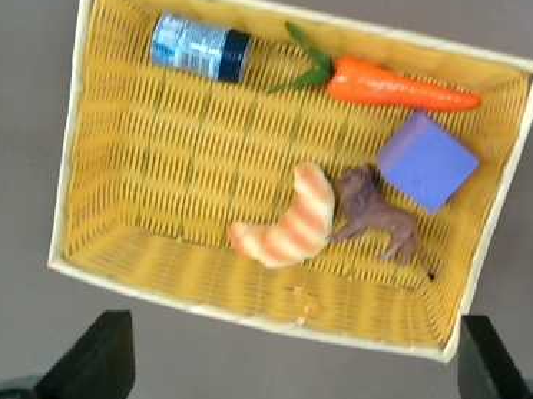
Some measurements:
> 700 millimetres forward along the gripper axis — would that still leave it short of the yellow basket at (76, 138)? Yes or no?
no
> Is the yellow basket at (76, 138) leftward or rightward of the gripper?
Left, that's it.
